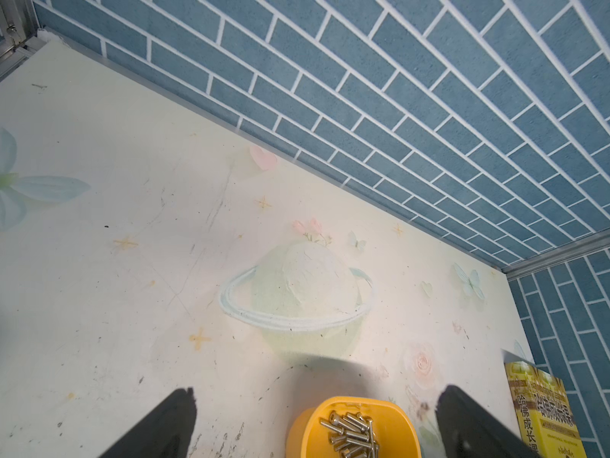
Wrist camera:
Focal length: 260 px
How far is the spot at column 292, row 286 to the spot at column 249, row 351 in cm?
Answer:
10.6 centimetres.
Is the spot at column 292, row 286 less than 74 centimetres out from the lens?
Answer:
Yes.
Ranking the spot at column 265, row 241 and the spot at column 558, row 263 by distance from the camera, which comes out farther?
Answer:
The spot at column 558, row 263.
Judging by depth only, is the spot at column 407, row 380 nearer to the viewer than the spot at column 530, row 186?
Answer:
Yes.
